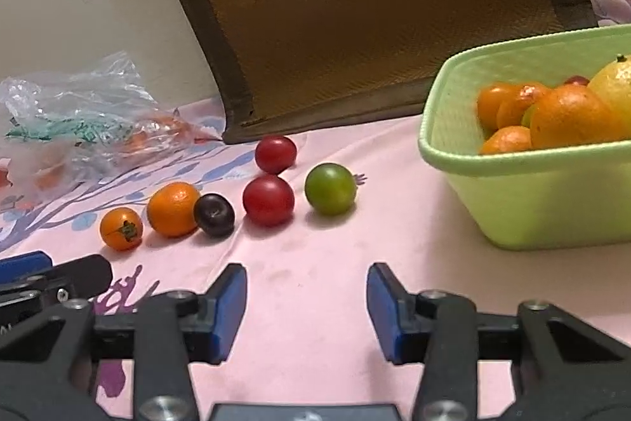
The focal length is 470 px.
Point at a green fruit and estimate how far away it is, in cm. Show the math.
Pixel: (331, 188)
Endpoints: (330, 163), (330, 216)
Span in pixels = 216 - 163 = 53 px
Physical span ≈ 3.0 cm
Depth = focal length × physical span / span in pixels = 470 × 3.0 / 53 = 26.6 cm
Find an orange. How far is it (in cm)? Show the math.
Pixel: (169, 209)
Endpoints: (169, 237), (174, 182)
Span in pixels = √((174 - 169)² + (237 - 182)²) = 55 px
Physical span ≈ 3.6 cm
Depth = focal length × physical span / span in pixels = 470 × 3.6 / 55 = 30.8 cm
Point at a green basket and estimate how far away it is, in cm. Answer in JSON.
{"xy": [620, 192], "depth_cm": 14.5}
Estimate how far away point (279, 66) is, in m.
0.49
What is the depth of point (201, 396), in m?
0.17
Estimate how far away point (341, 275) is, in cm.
21.5
